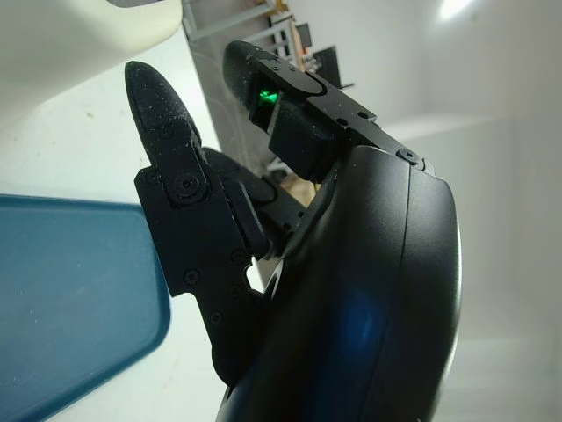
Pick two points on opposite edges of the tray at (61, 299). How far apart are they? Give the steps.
Real size ≈ 17.0 cm
Edge pixels: (85, 201), (85, 393)
Size in the image = 393 - 201 = 192 px
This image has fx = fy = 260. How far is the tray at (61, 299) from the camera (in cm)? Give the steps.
Depth = focal length × real size / size in the image = 260 × 17.0 / 192 = 23.0 cm
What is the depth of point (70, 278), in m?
0.233
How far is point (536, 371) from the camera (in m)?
2.583
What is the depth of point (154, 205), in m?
0.074
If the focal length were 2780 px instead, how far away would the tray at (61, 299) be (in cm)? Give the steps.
Depth = focal length × real size / size in the image = 2780 × 17.0 / 192 = 246.1 cm
